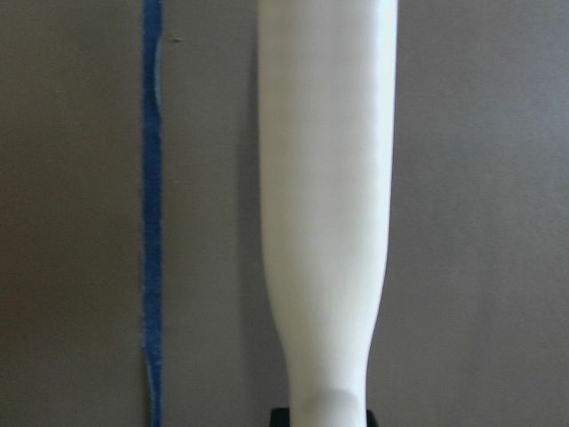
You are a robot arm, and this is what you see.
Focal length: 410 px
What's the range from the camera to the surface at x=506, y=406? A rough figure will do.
Depth: 22 cm.

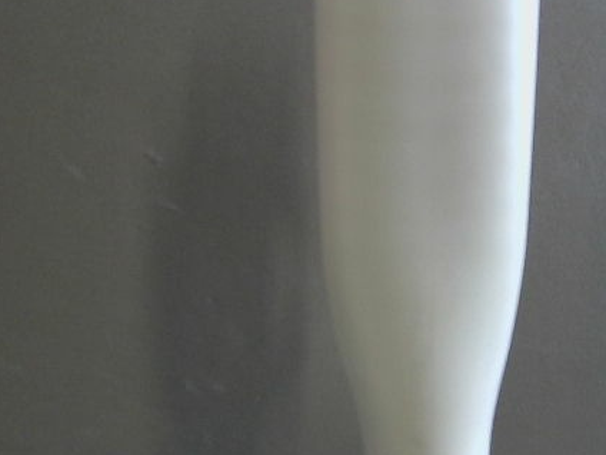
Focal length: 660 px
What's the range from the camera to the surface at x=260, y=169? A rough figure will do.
Depth: 27 cm.

